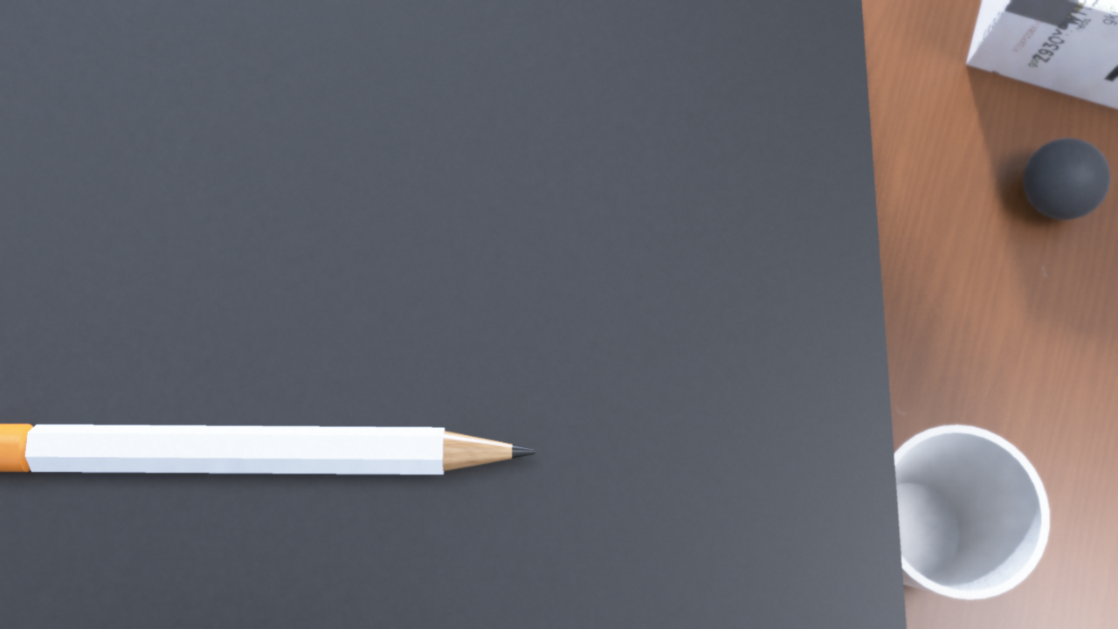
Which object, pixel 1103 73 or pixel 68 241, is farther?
pixel 1103 73

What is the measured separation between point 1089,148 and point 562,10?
0.459 m

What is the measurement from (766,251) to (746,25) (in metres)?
0.044

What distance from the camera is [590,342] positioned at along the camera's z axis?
22.4 cm

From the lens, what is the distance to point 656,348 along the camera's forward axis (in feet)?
0.734

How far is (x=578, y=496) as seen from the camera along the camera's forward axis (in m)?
0.217

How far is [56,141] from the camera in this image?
0.231 m

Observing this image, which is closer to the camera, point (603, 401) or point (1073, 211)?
point (603, 401)

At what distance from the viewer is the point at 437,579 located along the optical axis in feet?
0.696

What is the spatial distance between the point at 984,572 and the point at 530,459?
1.298 feet

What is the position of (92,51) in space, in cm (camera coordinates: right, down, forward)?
(-8.4, -4.7, 23.6)

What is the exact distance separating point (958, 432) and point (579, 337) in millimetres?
361

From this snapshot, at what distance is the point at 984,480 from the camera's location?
1.875 ft

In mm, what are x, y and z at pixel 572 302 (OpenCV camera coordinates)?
(2, -2, 226)

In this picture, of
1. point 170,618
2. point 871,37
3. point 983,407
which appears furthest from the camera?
point 871,37

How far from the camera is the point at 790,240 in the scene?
0.753 feet

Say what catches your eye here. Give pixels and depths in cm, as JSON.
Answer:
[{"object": "pencil", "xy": [244, 449], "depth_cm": 21.0}, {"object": "cup", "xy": [968, 513], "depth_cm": 59.5}]

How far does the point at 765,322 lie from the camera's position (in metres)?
0.225
